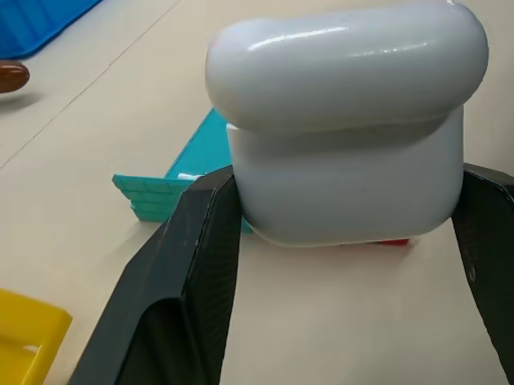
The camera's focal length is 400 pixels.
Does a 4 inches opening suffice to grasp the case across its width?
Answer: yes
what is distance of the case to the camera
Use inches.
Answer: It's roughly 3.0 inches from the lens.
